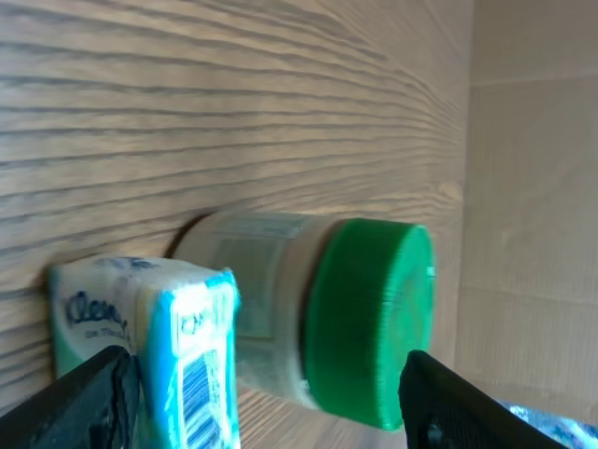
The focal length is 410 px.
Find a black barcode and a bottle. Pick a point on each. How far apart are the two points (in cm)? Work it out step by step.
Black barcode: pixel (203, 430), depth ~ 9.8 cm
Bottle: pixel (335, 273), depth ~ 11.5 cm
Difference in the image plane ~ 5.1 cm
Depth difference = 11.5 - 9.8 = 1.7 cm
Straight-line distance = sqrt(difference in the image plane**2 + depth difference**2) = sqrt(5.1**2 + 1.7**2) = 5.4 cm
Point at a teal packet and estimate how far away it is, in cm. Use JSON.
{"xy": [153, 306], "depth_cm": 9.1}
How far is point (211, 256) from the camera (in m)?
0.14
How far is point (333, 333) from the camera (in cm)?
11.0
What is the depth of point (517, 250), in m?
0.75
